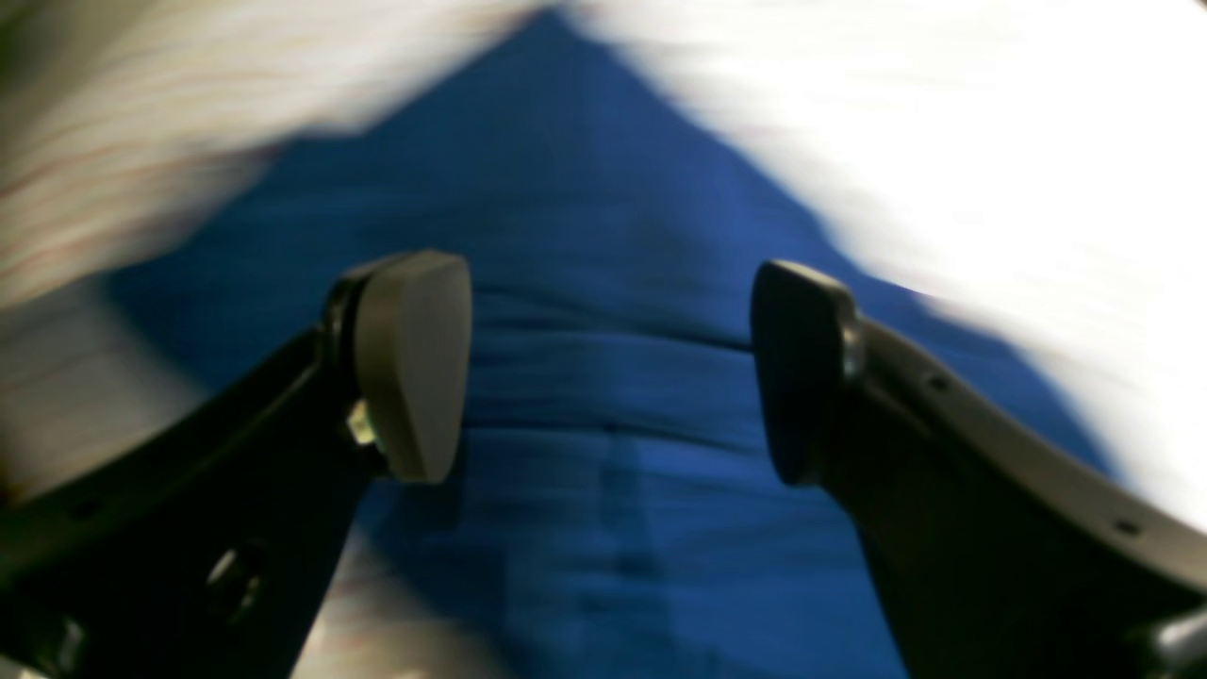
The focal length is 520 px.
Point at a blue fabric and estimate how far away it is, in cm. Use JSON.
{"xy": [618, 545], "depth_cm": 24.0}
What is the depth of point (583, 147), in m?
0.29
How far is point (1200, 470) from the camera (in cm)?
24.2
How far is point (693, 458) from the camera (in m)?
0.25
